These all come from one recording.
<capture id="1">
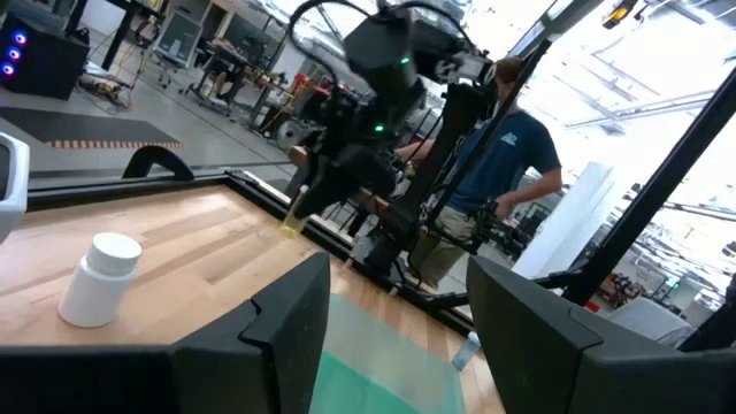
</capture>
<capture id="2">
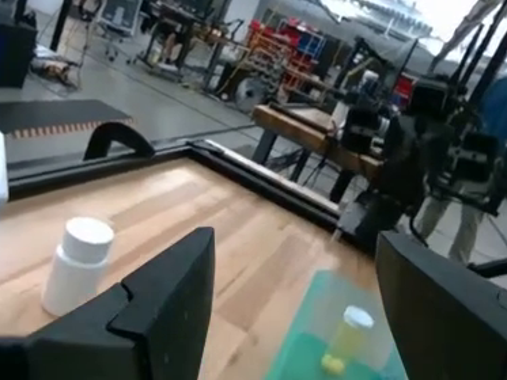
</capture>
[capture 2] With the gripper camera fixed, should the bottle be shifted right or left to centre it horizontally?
left
